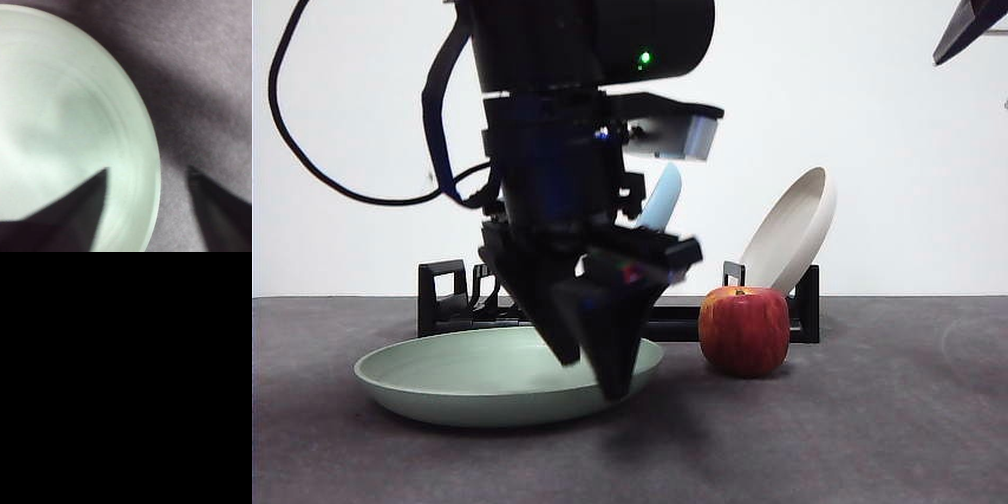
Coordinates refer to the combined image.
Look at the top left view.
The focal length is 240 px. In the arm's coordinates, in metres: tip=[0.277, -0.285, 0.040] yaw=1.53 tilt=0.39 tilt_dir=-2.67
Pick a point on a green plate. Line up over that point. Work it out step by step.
Green plate: pixel (45, 116)
Going straight down, the gripper lands at: (151, 171)
Gap right in the image ≈ -0.082 m
Gap up in the image ≈ 0.034 m
Image right, in the arm's axes = (cos(yaw), sin(yaw)) = (cos(1.53), sin(1.53)) = (0.041, 0.999)
Image up, in the arm's axes = (-sin(yaw), cos(yaw)) = (-0.999, 0.041)
Move = gap right × image right + gap up × image up = -0.082 × (0.041, 0.999) + 0.034 × (-0.999, 0.041) = (-0.037, -0.081) m
New position = tip + move = (0.277, -0.285) + (-0.037, -0.081) = (0.240, -0.366) m
Length of the move = √((-0.037)² + (-0.081)²) = 0.089 m
Lined up before the move (within 0.02 m)? 0.089 ≥ 0.02, so no
